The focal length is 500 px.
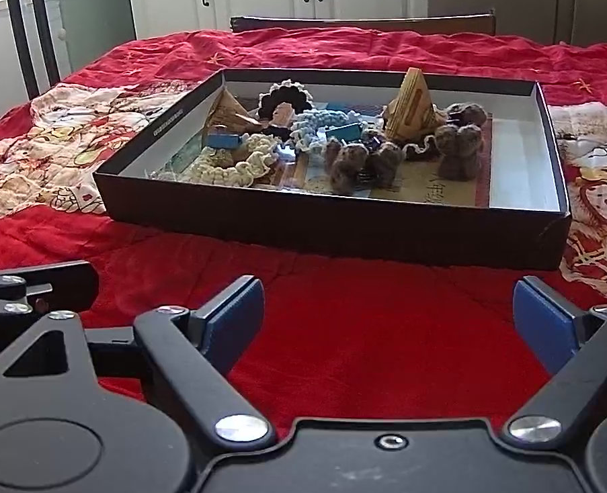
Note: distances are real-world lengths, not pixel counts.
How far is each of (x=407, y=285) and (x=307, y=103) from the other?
0.209m

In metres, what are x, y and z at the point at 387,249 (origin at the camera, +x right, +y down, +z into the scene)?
(0.049, 0.002, 0.294)

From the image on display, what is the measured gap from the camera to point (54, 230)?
14.31 inches

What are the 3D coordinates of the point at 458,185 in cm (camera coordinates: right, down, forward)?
(10.9, -4.3, 34.2)

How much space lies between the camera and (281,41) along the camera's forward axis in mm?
678

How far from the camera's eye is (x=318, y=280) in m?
0.295

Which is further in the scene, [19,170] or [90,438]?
[19,170]

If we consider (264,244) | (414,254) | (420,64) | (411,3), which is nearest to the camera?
(414,254)

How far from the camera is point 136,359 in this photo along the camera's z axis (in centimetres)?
8.8

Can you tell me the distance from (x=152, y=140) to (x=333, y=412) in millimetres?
284

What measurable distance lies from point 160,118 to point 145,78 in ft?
0.815

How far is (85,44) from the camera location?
2000 millimetres

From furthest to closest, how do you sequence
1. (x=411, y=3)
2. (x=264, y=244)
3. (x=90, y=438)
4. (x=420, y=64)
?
(x=411, y=3)
(x=420, y=64)
(x=264, y=244)
(x=90, y=438)

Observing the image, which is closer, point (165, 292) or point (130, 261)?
point (165, 292)

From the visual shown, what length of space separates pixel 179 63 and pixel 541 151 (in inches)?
19.33

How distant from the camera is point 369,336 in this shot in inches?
10.17

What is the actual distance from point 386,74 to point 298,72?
0.089m

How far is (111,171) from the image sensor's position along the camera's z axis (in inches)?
14.32

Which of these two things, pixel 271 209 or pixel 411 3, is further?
pixel 411 3

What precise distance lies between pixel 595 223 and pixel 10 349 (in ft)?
1.083

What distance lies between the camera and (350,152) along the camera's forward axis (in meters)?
0.333

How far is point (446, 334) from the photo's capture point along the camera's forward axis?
0.819 feet

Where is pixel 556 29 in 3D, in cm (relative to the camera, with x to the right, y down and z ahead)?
(74.0, -63.0, 124.0)
